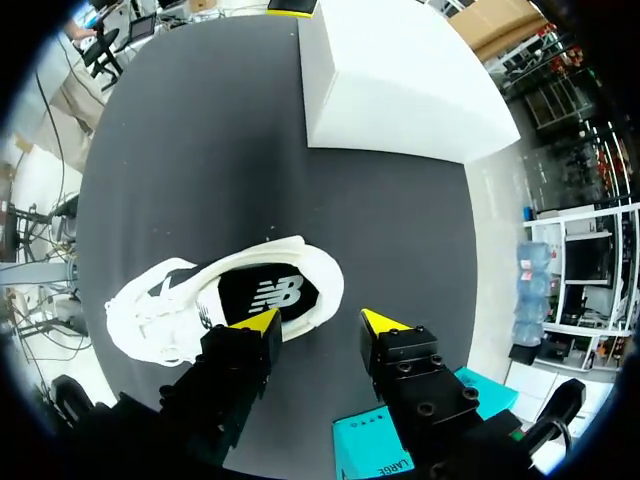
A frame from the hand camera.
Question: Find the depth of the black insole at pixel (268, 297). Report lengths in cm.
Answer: 19.7 centimeters.

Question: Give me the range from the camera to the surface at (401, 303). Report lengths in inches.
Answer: 10.8 inches.

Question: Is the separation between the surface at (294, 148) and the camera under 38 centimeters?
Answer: Yes.

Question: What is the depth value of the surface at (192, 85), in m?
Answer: 0.228 meters.

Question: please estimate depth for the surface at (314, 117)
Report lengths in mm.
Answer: 207 millimeters.

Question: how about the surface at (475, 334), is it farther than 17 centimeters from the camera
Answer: Yes.

